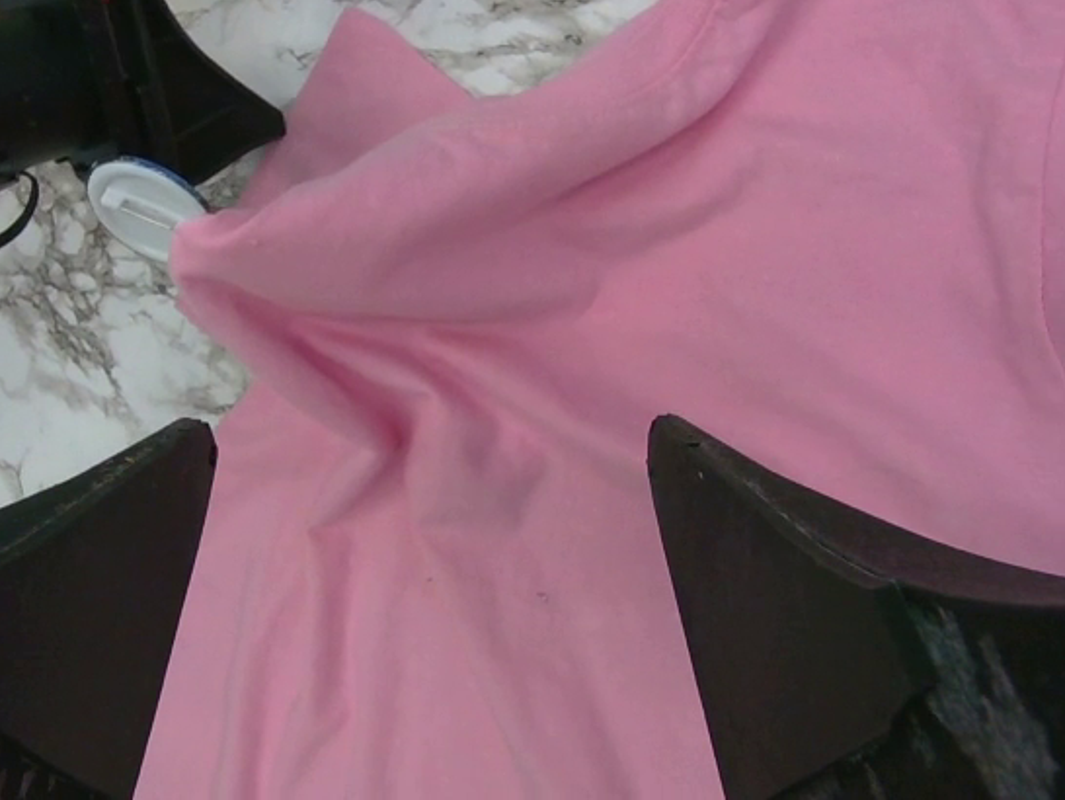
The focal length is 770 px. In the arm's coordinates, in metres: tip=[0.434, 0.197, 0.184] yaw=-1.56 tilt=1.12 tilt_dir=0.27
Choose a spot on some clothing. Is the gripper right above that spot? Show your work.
Clothing: pixel (779, 223)
Going straight down, the gripper lands at: (641, 456)
Error right in the picture ≈ 0.056 m
Error up in the picture ≈ 0.081 m
Picture right, in the arm's axes = (cos(yaw), sin(yaw)) = (cos(-1.56), sin(-1.56)) = (0.011, -1.000)
Picture up, in the arm's axes = (-sin(yaw), cos(yaw)) = (1.000, 0.011)
Move = error right × picture right + error up × picture up = 0.056 × (0.011, -1.000) + 0.081 × (1.000, 0.011) = (0.082, -0.055) m
Target = tip + move = (0.434, 0.197) + (0.082, -0.055) = (0.516, 0.142) m
Distance to move = √(0.082² + (-0.055)²) = 0.099 m
Lined up (within 0.02 m)? 0.099 ≥ 0.02, so no
